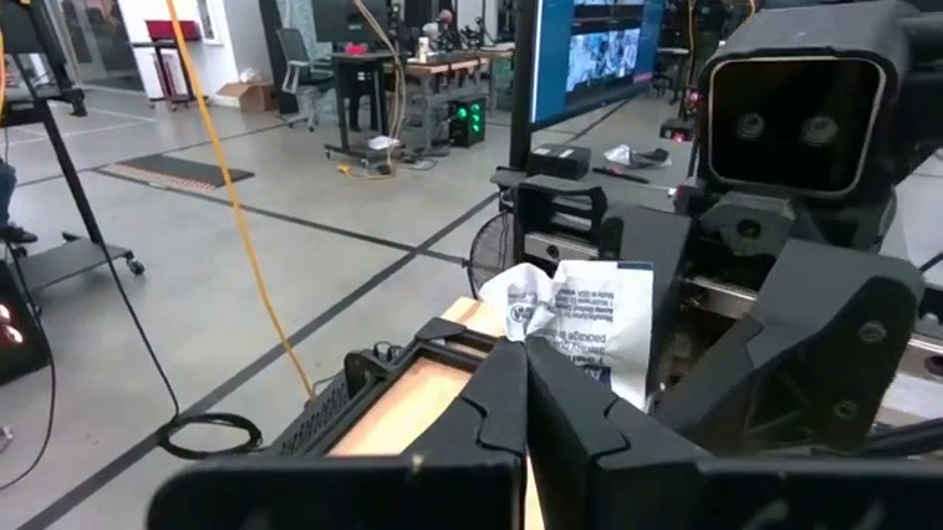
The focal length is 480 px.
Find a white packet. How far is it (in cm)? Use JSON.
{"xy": [584, 309], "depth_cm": 12.3}
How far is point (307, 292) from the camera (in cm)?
250.8
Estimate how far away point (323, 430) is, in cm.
57.0
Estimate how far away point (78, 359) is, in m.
1.953
